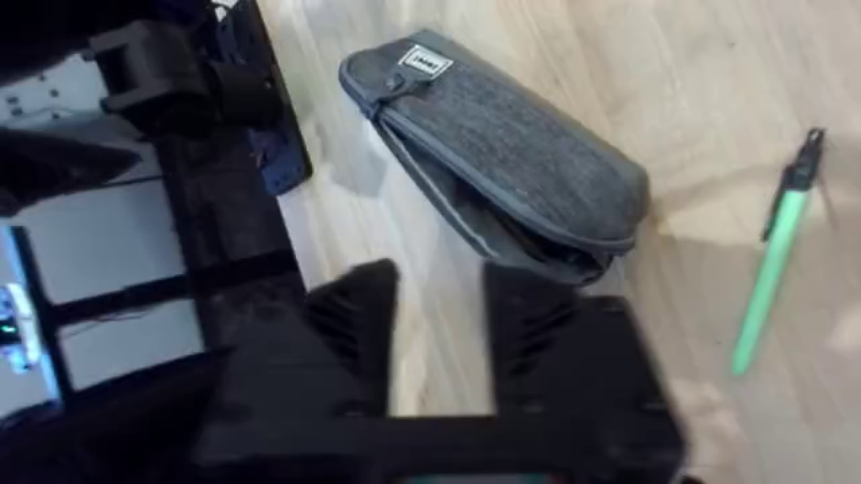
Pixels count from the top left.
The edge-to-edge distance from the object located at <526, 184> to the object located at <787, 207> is 6.0 centimetres.
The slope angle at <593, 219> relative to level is 57 degrees.
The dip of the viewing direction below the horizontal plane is 51 degrees.
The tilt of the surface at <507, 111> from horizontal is 66 degrees.
